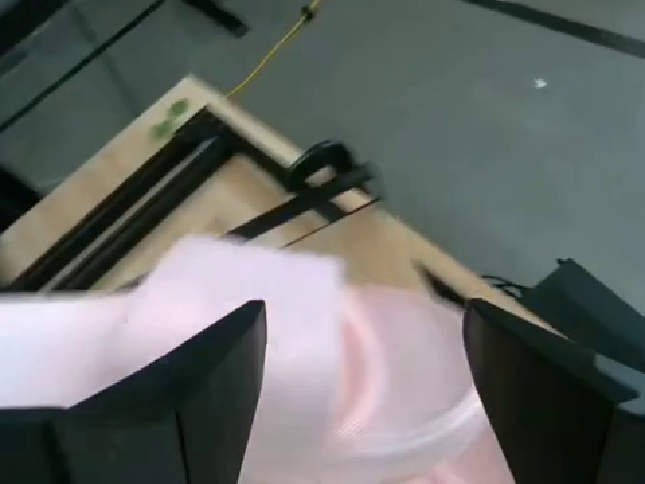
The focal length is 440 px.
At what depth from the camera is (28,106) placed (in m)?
2.245

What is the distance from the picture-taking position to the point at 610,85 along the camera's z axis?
139.0 centimetres

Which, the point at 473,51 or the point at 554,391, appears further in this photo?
the point at 473,51

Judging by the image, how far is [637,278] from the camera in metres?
1.110

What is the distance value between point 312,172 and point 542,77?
1374 mm

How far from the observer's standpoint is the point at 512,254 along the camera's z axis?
121.9cm

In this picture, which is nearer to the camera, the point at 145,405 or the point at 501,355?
the point at 145,405

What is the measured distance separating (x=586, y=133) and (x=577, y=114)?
0.264 feet

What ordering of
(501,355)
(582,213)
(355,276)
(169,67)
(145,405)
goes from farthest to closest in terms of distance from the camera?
(169,67) → (582,213) → (355,276) → (501,355) → (145,405)

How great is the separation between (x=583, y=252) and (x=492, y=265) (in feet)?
0.795

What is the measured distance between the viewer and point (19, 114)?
2231 millimetres

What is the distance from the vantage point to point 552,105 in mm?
1411

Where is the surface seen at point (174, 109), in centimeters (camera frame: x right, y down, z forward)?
(-20.0, -17.8, 58.9)

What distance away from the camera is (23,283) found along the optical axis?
0.506 metres

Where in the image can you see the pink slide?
(297, 336)

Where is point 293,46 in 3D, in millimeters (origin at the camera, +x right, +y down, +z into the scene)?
(-125, -849, 1890)

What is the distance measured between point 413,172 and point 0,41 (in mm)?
1108

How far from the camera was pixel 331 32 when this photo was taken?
1.872 metres
